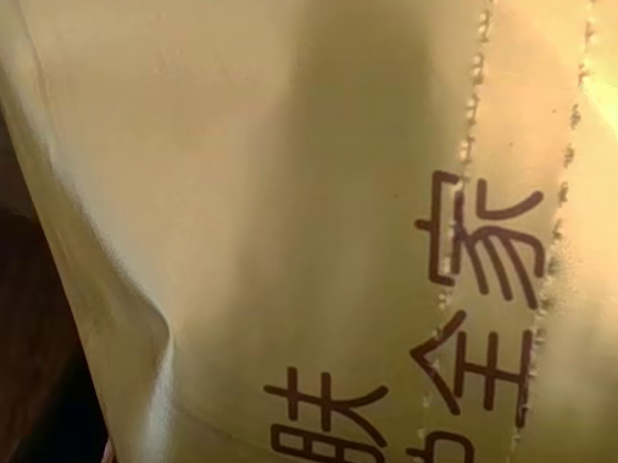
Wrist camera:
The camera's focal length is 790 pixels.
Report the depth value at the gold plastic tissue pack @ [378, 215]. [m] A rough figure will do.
0.06 m
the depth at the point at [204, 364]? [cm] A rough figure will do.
7 cm
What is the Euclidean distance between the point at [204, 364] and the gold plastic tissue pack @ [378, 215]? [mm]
21 mm
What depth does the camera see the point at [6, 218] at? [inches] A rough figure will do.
7 in
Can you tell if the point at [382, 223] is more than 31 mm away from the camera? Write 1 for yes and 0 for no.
1
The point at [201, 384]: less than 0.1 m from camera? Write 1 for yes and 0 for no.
1
